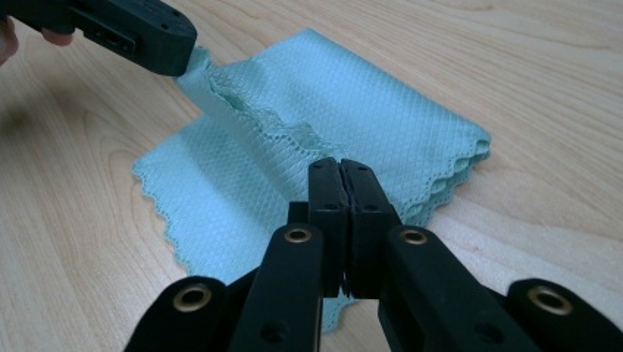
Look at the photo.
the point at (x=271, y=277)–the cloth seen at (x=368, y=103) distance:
10 cm.
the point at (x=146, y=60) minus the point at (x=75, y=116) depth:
-6 cm.
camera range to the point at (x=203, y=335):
5 cm.
